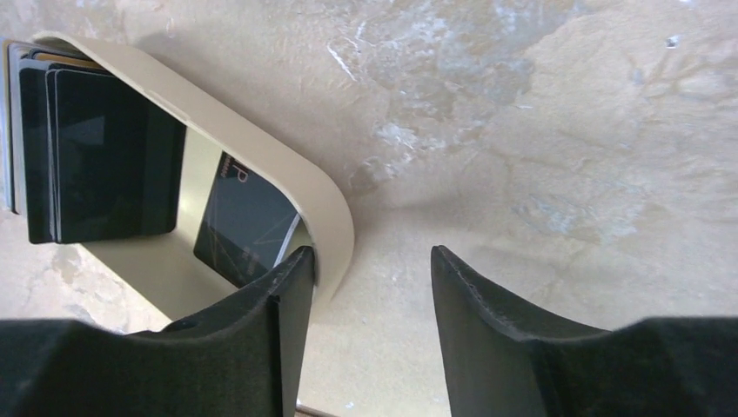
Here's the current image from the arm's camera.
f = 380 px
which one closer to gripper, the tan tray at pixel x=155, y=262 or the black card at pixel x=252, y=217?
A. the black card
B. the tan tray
A
